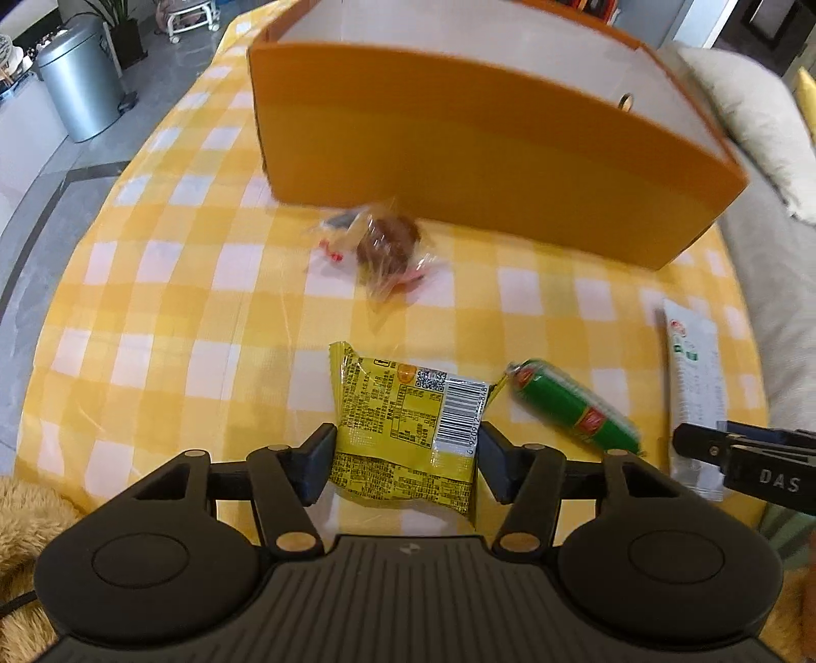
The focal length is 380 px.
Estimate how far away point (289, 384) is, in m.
0.187
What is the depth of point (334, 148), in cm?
18.6
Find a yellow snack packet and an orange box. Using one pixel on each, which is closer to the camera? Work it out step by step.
Yellow snack packet: at (408, 428), depth ≈ 14.7 cm
Orange box: at (474, 152), depth ≈ 18.2 cm
Compare the depths: 14.7 < 18.2
Closer to the camera: yellow snack packet
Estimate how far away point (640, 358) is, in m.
0.220
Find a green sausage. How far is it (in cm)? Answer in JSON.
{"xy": [576, 405], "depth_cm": 18.1}
